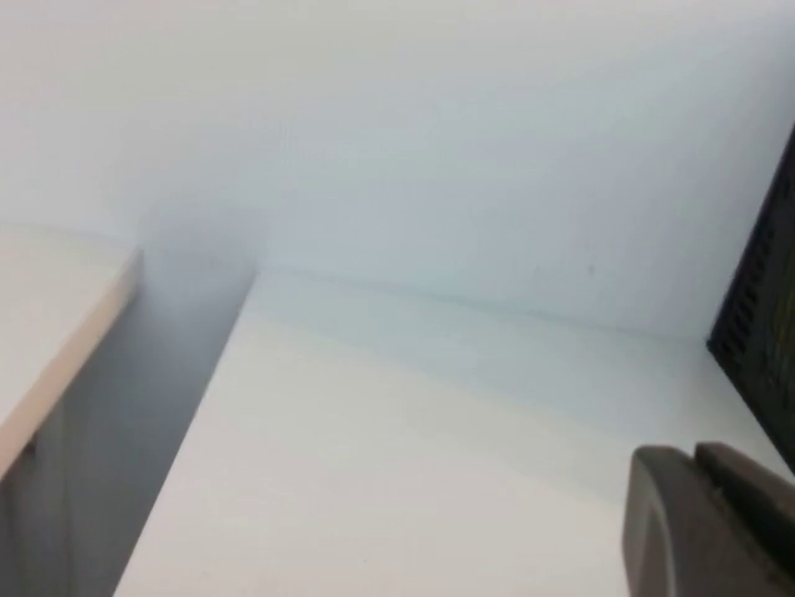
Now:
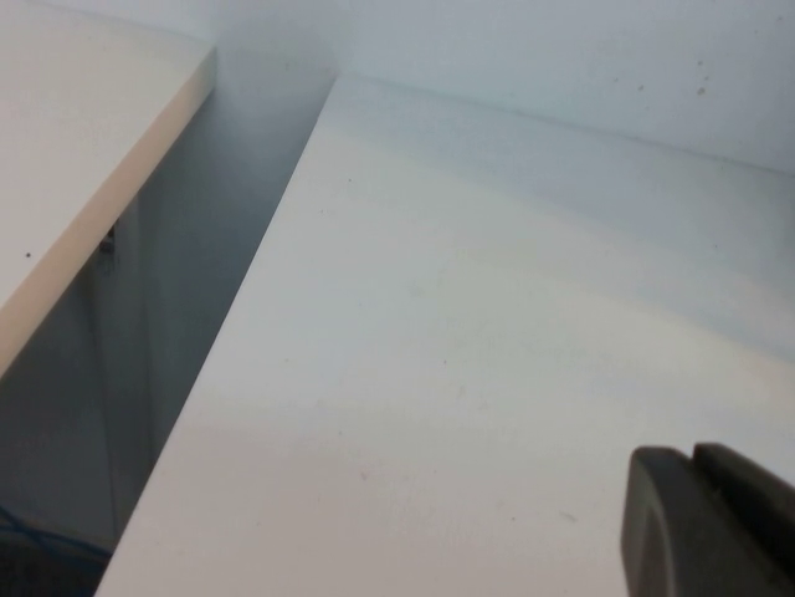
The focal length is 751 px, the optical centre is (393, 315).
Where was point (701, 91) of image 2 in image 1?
[593, 267]
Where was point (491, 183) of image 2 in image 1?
[408, 365]
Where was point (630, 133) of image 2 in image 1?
[535, 306]
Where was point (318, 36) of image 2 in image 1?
[240, 235]
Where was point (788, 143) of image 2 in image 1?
[678, 308]
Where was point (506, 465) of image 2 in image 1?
out of view
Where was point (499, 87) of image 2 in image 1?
[412, 272]
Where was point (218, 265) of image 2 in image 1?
[146, 454]
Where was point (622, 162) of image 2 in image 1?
[530, 334]
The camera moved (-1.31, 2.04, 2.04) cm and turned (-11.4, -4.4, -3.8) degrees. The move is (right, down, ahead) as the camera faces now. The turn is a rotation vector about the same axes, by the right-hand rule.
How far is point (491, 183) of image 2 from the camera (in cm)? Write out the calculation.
Match in image 1: (408, 365)
Lens distortion: small
Corrected for the turn = (408, 365) rotated by (11.4, 4.4, 3.8) degrees = (468, 218)
Disparity in y = 218 − 183 = 35 px
Pixels from centre = 218 − 315 = -97 px
Depth = (focal length × move down − pixels from centre × move ahead) ÷ disparity = (751 × 2.04 − (-97) × 2.04) ÷ 35 = (1532.04 − (-197.88)) ÷ 35 = 1729.92 ÷ 35 = 49.4 cm
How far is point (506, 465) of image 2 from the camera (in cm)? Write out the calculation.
Match in image 1: out of view, so can't triangulate
Estimated depth ≈ 31.2 cm
